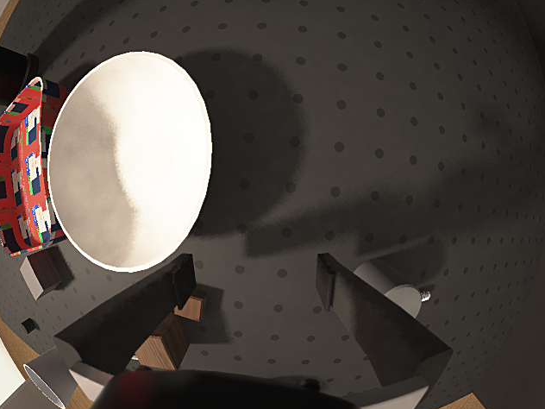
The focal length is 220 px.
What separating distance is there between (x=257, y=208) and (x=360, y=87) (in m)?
0.128

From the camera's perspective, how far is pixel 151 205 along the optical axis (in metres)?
0.162

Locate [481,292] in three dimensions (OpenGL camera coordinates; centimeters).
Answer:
(26.3, -11.0, -17.9)

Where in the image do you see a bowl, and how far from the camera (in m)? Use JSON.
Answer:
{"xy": [130, 160], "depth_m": 0.158}

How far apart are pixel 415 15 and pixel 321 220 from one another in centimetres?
23.9

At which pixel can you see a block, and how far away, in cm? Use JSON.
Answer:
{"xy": [194, 306], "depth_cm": 16.2}

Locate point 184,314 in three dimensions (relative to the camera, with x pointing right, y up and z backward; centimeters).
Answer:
(-7.5, -9.3, -16.4)

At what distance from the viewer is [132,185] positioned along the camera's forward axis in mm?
161

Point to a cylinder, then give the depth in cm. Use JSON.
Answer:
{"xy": [391, 285], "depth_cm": 12.6}

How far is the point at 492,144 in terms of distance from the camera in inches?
6.17

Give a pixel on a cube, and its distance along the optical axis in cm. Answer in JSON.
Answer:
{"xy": [165, 345], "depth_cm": 14.1}

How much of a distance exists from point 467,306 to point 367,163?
0.753ft

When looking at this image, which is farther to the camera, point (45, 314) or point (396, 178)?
point (45, 314)

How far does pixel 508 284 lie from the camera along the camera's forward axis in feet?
0.588

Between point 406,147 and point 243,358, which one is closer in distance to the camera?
point 406,147

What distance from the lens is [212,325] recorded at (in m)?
0.181

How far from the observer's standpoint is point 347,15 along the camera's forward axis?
0.474 ft

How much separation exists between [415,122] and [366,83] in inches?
2.11

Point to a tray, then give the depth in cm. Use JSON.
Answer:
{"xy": [29, 169], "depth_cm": 15.9}

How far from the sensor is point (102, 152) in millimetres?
154

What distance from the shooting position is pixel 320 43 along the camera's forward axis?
0.490 ft
